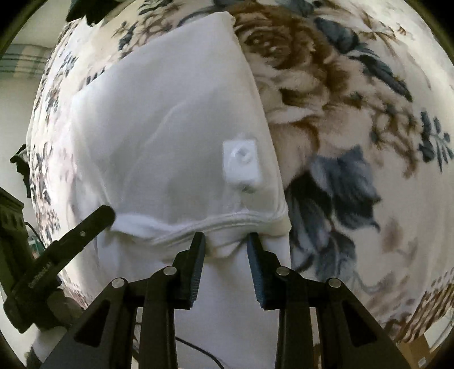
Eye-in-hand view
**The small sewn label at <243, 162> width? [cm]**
2.3 cm

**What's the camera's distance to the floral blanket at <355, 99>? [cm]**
8.8 cm

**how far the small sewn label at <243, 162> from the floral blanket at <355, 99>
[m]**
0.099 m

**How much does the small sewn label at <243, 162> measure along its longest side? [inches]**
1.3 in

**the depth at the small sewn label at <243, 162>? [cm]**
10.2 cm

